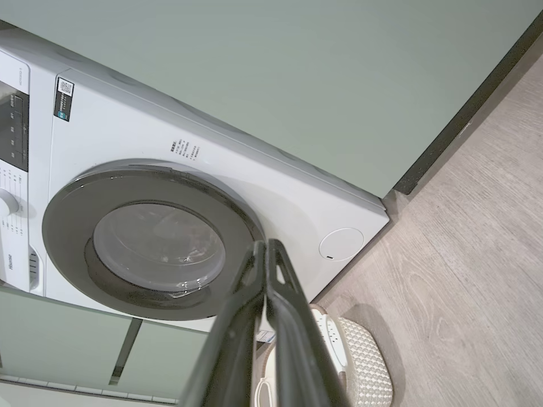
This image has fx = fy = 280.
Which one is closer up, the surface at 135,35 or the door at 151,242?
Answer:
the surface at 135,35
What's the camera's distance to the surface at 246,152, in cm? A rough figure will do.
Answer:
53cm
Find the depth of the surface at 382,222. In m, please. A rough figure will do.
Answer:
0.70m
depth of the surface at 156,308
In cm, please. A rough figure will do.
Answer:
73cm
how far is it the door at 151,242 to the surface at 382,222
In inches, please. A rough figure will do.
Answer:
23in
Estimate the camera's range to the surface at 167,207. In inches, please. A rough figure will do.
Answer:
24in
